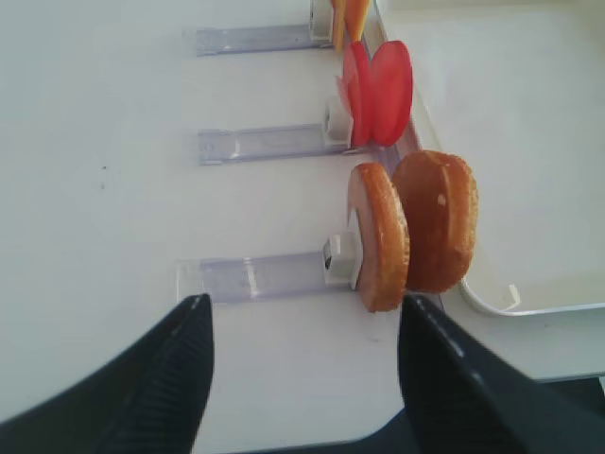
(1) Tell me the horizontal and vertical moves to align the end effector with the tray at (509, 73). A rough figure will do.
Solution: Right: 20 centimeters, then up: 2 centimeters.
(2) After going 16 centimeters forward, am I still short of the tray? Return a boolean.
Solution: True
